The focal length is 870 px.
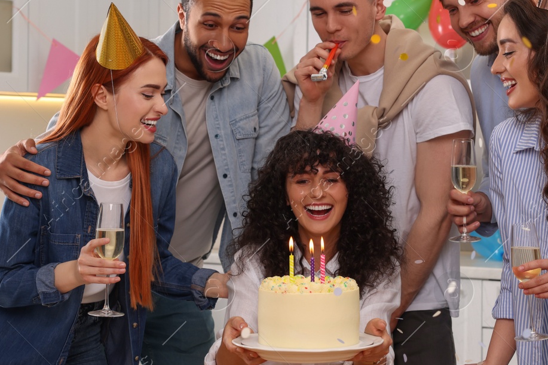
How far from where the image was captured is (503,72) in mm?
1758

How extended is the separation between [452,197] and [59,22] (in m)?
2.37

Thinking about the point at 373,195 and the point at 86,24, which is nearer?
the point at 373,195

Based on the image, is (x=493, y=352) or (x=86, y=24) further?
(x=86, y=24)

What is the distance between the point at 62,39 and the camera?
376 cm

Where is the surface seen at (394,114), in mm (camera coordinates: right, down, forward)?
(287, -163, 2071)

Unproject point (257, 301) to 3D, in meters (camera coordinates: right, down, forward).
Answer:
(-0.04, 0.25, 1.88)

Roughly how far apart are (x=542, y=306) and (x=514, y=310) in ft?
0.21

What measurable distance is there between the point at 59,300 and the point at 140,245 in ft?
0.70

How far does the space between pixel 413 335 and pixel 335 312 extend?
0.57 metres

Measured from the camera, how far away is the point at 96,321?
200 cm

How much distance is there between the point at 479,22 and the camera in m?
2.03

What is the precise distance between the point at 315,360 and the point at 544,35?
783 mm

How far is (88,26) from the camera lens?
3860 millimetres

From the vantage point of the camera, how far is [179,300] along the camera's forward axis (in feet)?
7.91

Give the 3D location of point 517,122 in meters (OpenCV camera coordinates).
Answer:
(0.51, -0.13, 1.82)

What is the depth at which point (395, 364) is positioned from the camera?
82.5 inches

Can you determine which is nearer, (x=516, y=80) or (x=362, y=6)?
(x=516, y=80)

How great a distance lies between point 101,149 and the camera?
6.56 feet

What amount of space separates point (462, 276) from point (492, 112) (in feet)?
4.16

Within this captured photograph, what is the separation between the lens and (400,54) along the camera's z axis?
213cm

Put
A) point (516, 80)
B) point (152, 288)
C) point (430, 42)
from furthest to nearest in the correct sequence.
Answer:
point (430, 42) → point (152, 288) → point (516, 80)

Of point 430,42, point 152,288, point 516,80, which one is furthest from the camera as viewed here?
point 430,42
